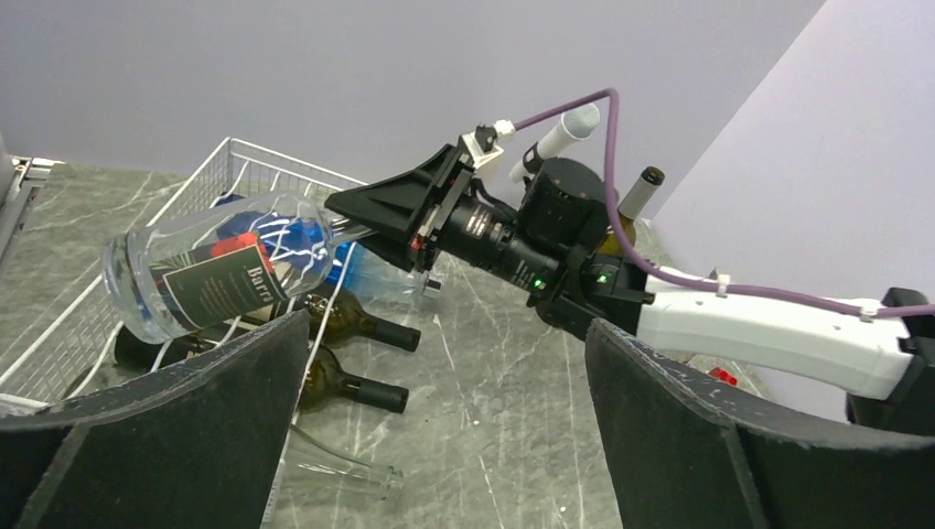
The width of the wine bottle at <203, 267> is 8 cm.
